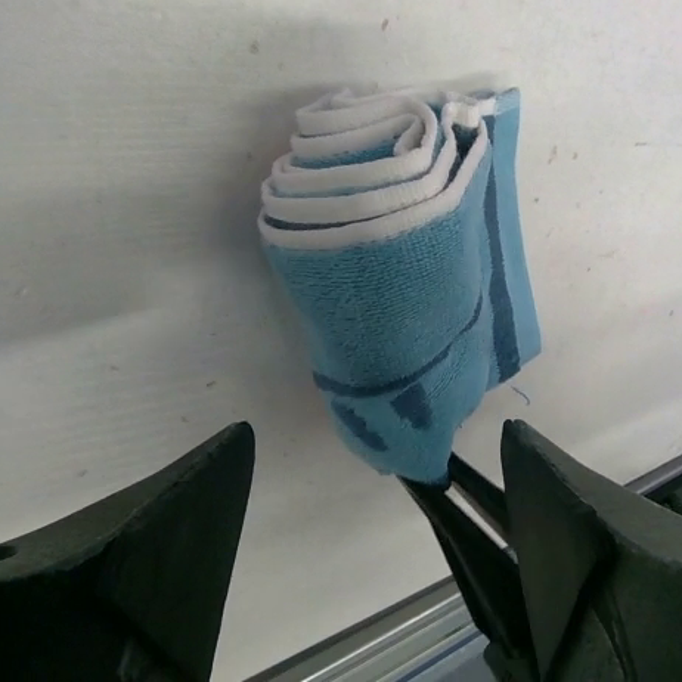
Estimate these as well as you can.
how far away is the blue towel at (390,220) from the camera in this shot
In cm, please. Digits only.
14.3
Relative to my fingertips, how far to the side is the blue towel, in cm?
right 0.3
